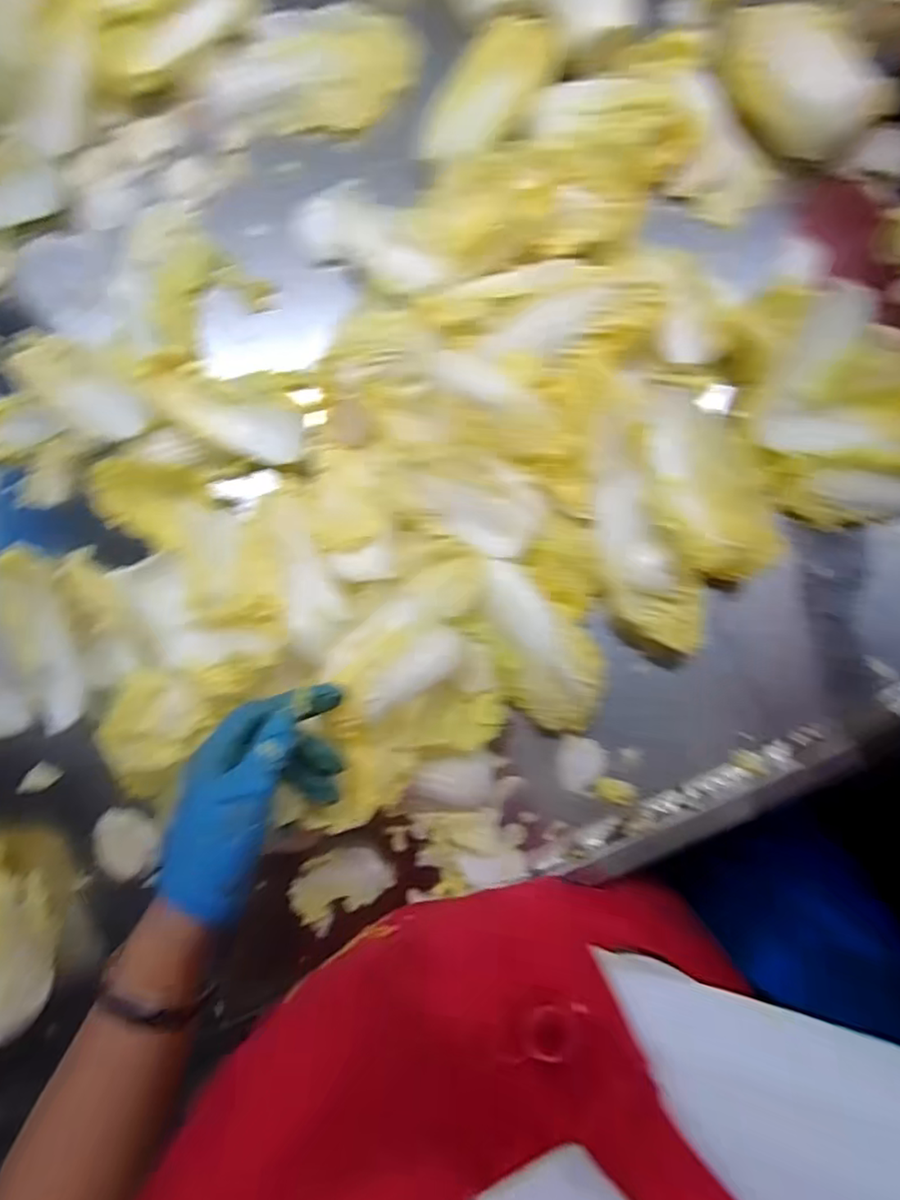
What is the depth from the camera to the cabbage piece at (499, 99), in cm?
44.7
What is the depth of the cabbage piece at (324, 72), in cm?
48.2
